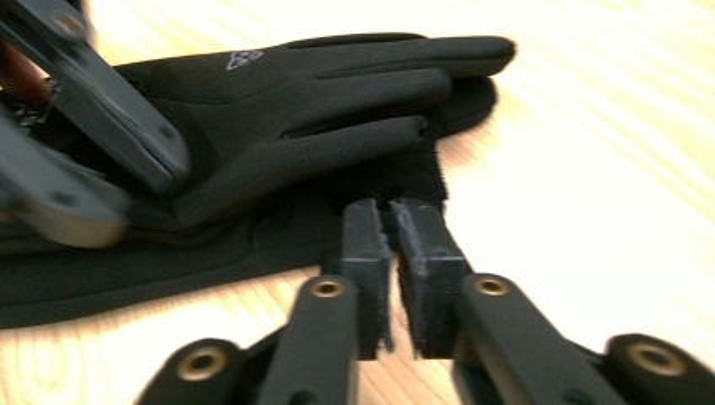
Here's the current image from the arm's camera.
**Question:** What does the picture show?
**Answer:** Black gloves lie on a pale wood-grained surface, with dark gripper jaws in the foreground.

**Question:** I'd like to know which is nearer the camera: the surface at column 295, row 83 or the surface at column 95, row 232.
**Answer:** the surface at column 95, row 232

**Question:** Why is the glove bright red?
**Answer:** It's black, not red.

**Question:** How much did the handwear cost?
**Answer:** I can't tell the price from the photo.

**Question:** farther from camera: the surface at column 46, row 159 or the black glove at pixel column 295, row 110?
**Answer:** the black glove at pixel column 295, row 110

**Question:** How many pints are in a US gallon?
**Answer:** Eight pints.

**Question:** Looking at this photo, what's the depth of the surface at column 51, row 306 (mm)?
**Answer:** 125 mm

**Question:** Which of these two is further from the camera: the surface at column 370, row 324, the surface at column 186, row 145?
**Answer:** the surface at column 186, row 145

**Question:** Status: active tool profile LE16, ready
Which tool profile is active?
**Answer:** The active tool profile is LE16.

